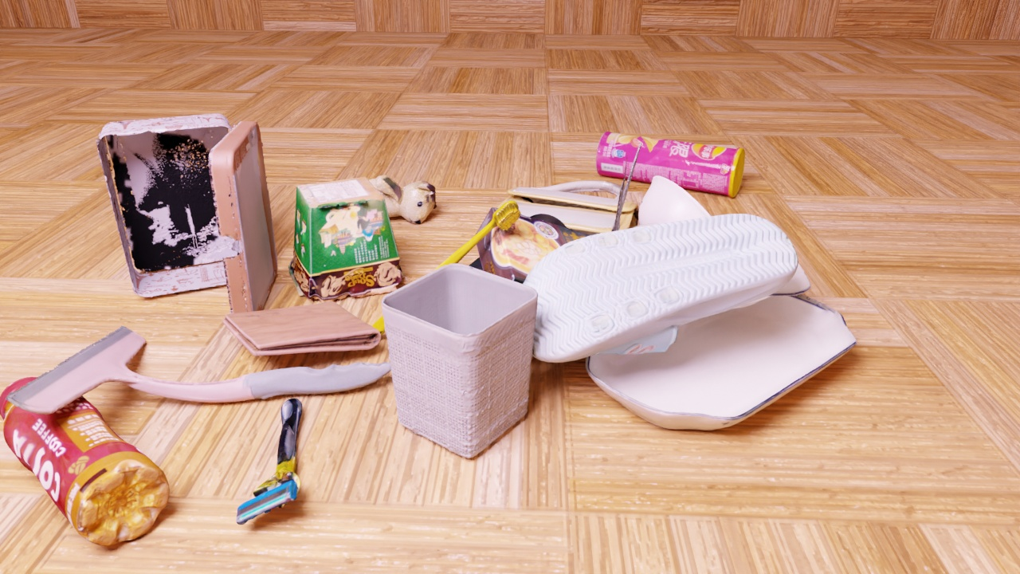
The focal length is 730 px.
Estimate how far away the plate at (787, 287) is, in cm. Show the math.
Endpoints: (655, 215), (804, 292)
Actual size ≈ 16.6 cm
Apparent size = sqrt((804 - 655)^2 + (292 - 215)^2) = 168 px
Depth = focal length * actual size / apparent size = 730 * 16.6 / 168 = 72.1 cm
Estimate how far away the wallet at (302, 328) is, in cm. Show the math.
Endpoints: (232, 332), (369, 324)
Actual size ≈ 12.6 cm
Apparent size = sqrt((369 - 232)^2 + (332 - 324)^2) = 137 px
Depth = focal length * actual size / apparent size = 730 * 12.6 / 137 = 67.1 cm
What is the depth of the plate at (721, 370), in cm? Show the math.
Endpoints: (620, 404), (847, 327)
Actual size ≈ 21.4 cm
Apparent size = sqrt((847 - 620)^2 + (404 - 327)^2) = 240 px
Depth = focal length * actual size / apparent size = 730 * 21.4 / 240 = 65.1 cm
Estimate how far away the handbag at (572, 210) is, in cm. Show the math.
Endpoints: (519, 207), (637, 207)
Actual size ≈ 14.6 cm
Apparent size = 637 - 519 = 118 px
Depth = focal length * actual size / apparent size = 730 * 14.6 / 118 = 90.3 cm
